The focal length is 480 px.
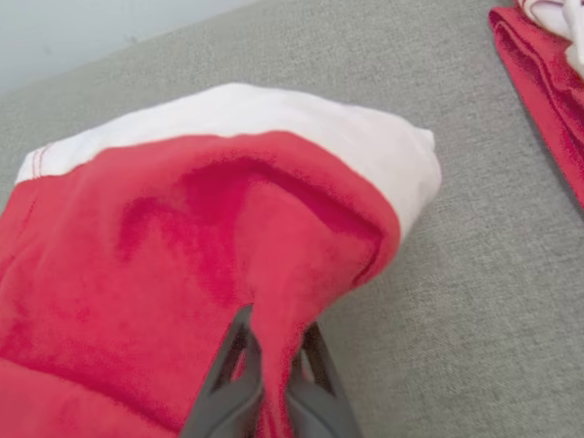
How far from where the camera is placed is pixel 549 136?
0.603 ft

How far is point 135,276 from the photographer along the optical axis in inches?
4.92

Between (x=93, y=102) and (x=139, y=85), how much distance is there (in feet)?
0.10

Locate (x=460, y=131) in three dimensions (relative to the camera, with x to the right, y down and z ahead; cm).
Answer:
(6.9, -3.5, 20.3)

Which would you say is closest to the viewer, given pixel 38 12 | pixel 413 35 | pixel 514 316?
pixel 514 316

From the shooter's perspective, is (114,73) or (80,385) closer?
(80,385)

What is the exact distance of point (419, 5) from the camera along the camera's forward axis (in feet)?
0.87

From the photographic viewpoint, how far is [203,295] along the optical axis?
0.12m

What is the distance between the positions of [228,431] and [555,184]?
0.16m

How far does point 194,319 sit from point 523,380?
0.10 meters

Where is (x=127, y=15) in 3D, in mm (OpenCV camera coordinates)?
(-166, -205, 497)

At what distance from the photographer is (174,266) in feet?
0.41

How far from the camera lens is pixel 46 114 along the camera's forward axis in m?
0.30

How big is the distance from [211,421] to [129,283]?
64 millimetres

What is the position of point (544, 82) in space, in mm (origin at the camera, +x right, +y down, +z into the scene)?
(101, -54, 200)

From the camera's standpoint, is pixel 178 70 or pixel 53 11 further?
pixel 53 11

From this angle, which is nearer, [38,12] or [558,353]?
[558,353]

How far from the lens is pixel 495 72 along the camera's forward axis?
0.22 m

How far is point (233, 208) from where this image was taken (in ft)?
0.39

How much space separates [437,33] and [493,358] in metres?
0.17

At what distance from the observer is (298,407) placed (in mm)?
75

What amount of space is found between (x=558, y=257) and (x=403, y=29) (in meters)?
0.15

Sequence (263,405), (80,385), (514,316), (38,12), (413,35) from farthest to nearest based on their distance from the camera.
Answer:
1. (38,12)
2. (413,35)
3. (514,316)
4. (80,385)
5. (263,405)
